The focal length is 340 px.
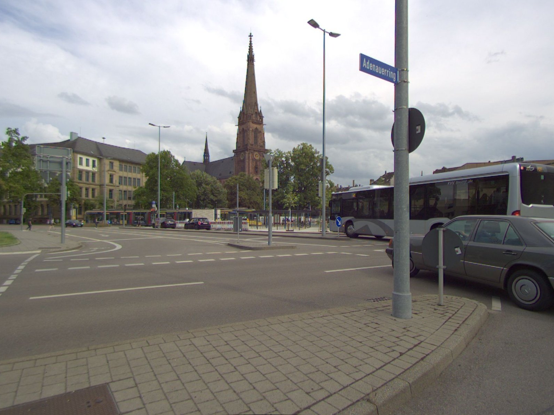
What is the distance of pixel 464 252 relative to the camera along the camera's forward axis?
671cm

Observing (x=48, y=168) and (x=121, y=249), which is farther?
(x=48, y=168)

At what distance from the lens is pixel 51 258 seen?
9580 millimetres

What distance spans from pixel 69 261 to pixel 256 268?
5.22 m

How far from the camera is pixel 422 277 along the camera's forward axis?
777 cm

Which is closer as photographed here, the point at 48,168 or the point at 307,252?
the point at 307,252

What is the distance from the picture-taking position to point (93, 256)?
33.9ft

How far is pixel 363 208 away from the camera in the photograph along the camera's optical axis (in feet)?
70.5

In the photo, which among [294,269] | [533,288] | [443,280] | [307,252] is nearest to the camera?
[533,288]

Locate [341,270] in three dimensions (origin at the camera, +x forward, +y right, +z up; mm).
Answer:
(8421, 1586, -1489)

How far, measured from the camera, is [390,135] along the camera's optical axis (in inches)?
187

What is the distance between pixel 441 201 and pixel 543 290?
10560mm

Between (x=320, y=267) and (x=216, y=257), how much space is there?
3.36m

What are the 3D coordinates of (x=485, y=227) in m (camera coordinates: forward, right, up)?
(6.57, 3.92, -0.37)

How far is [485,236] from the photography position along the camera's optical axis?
649 cm

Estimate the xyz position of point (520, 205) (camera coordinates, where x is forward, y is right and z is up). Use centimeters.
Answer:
(1189, 826, 5)

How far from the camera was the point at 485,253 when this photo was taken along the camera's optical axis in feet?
20.1

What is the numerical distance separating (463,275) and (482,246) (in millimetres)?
716

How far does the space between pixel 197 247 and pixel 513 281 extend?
1113 cm

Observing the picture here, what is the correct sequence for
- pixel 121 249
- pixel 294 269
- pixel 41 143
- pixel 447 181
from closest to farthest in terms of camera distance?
pixel 294 269 < pixel 121 249 < pixel 447 181 < pixel 41 143

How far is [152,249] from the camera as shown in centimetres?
1324

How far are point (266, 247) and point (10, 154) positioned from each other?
59672 millimetres

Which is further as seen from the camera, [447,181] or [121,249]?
[447,181]
